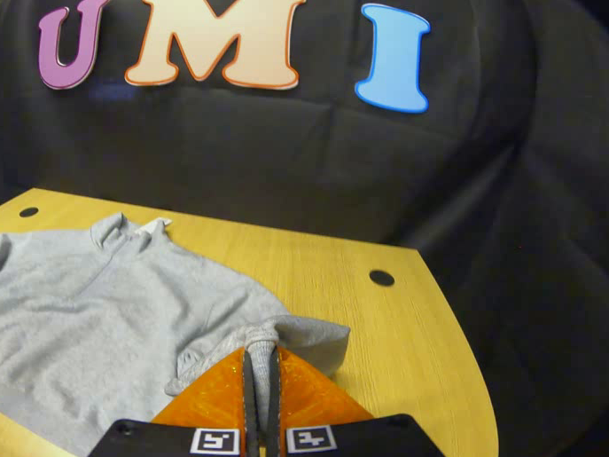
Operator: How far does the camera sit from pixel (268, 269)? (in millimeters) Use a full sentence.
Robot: Pixel (268, 269) is at a depth of 540 millimeters.
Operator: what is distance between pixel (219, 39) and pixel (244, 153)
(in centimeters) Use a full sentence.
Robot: A straight line from pixel (219, 39) to pixel (244, 153) would be 29.1 centimeters long.
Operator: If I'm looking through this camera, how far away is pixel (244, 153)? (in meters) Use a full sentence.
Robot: From where the picture was taken, pixel (244, 153) is about 0.575 meters away.
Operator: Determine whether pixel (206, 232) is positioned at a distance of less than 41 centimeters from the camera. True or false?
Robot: False.
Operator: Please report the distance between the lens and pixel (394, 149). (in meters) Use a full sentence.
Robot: In this image, the depth of pixel (394, 149) is roughly 0.578 meters.
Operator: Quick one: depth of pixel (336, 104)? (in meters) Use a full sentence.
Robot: Pixel (336, 104) has a depth from the camera of 0.523 meters.
